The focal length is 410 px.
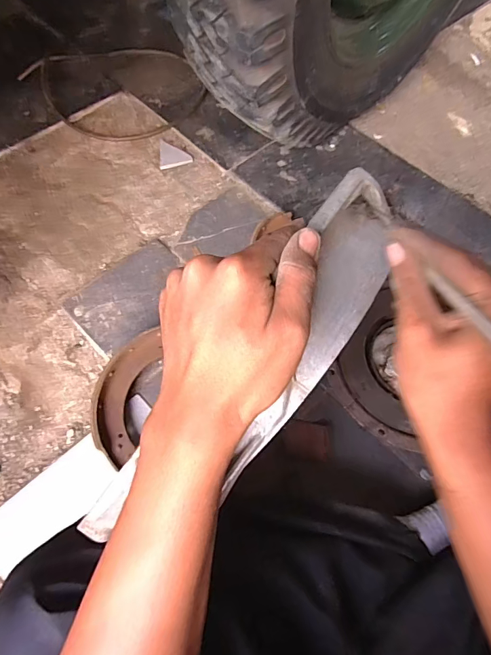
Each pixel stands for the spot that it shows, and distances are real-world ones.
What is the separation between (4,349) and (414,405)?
61.2 centimetres

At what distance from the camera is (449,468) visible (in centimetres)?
26.4

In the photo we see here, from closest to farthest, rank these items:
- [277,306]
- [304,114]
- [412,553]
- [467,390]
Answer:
[277,306], [467,390], [412,553], [304,114]

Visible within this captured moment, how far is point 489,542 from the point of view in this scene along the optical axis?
260mm

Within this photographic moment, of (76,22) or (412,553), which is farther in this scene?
(76,22)

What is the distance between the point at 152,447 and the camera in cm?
23.3

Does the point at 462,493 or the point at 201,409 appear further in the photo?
the point at 462,493

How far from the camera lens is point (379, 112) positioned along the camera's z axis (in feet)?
3.011

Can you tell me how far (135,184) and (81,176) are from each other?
105 millimetres

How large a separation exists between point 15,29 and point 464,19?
3.762 feet

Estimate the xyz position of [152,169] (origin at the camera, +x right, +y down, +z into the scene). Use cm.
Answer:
(-18.4, -31.4, 81.9)

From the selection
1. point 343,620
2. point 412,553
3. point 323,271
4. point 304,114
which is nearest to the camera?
point 323,271

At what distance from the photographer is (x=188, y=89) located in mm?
943

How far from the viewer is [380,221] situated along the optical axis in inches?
12.32

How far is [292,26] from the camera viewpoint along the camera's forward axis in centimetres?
51.7

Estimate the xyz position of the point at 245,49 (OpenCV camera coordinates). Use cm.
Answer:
(0.0, -34.7, 51.4)

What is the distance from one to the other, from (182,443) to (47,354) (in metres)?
0.503

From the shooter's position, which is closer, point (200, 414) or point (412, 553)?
point (200, 414)

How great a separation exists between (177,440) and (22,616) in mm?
180

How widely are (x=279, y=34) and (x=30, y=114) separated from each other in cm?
59.1

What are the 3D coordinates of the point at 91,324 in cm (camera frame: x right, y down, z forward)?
(-24.5, -0.5, 65.6)

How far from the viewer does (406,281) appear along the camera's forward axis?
270 millimetres

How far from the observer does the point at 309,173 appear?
820mm
